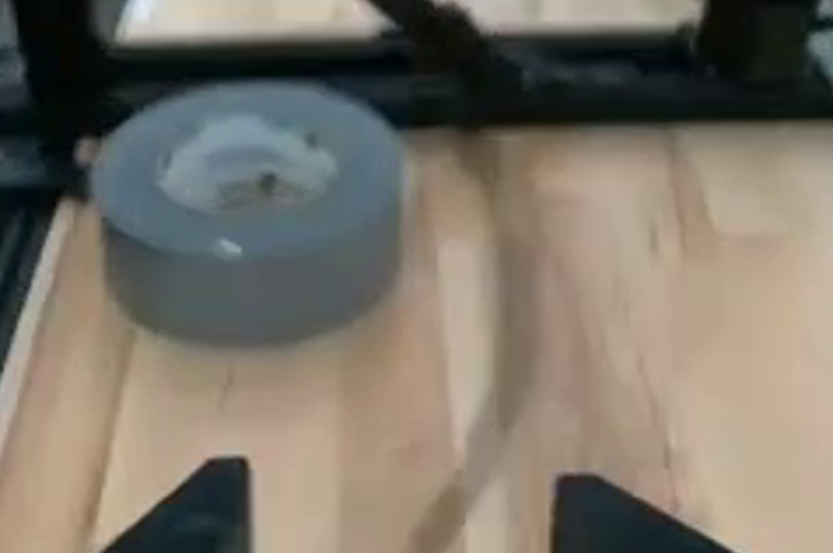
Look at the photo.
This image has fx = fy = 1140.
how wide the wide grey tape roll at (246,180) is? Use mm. About 123 millimetres across.
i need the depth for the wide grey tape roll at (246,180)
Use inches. 21.1 inches, roughly.
